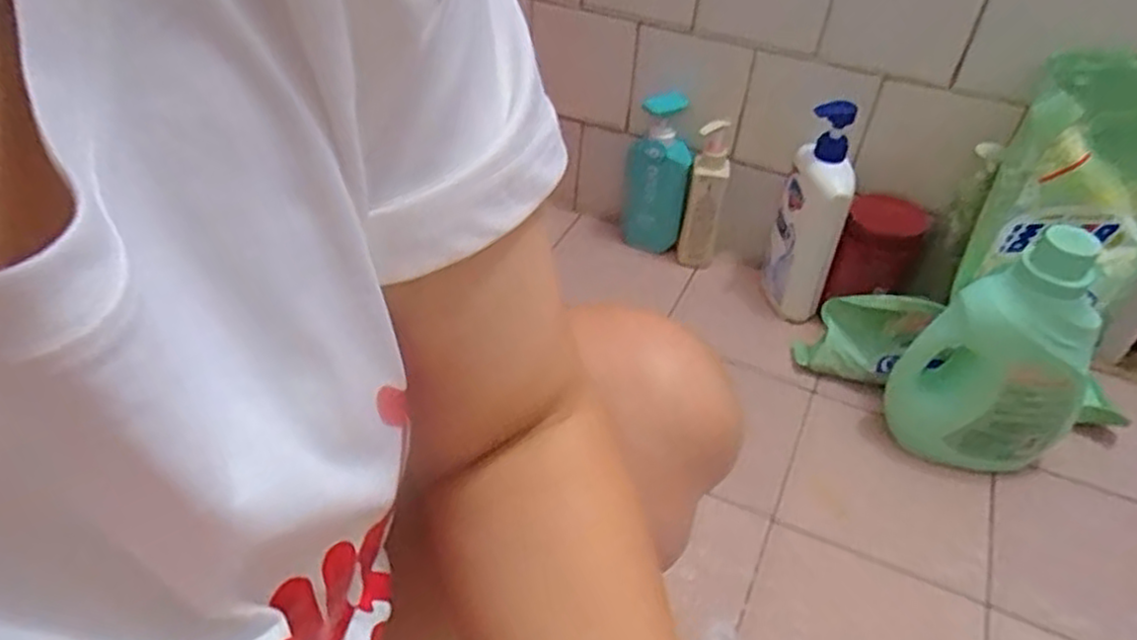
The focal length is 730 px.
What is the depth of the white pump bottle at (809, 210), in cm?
85.3
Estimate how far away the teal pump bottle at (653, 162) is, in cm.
95.3
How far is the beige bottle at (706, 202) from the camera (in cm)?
91.4
